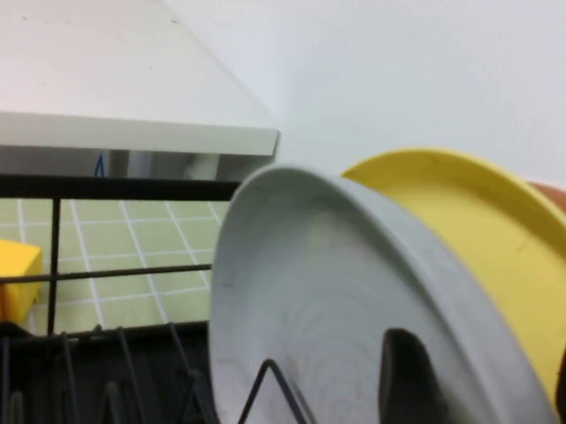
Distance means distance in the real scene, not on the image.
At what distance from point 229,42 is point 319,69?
0.779 ft

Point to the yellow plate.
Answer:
(470, 213)

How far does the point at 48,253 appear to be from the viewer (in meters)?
0.403

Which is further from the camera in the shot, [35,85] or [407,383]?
[35,85]

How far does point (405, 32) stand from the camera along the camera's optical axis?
1.417 ft

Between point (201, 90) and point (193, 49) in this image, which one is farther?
point (193, 49)

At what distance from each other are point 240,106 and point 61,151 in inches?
8.34

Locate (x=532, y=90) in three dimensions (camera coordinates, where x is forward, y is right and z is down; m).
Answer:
(0.332, 0.154, -0.082)

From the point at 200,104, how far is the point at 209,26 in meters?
0.228

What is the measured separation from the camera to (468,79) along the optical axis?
1.234 ft

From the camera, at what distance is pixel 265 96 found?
0.642m

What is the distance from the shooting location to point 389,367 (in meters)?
0.096

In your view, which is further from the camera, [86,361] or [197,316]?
[197,316]

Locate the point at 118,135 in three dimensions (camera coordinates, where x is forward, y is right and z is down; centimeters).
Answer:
(54.0, -16.2, -8.8)

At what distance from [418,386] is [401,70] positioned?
1.266 feet

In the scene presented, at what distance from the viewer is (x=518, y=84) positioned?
0.341 m

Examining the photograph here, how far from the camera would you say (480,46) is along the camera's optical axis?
366 mm

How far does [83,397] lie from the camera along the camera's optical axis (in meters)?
0.281
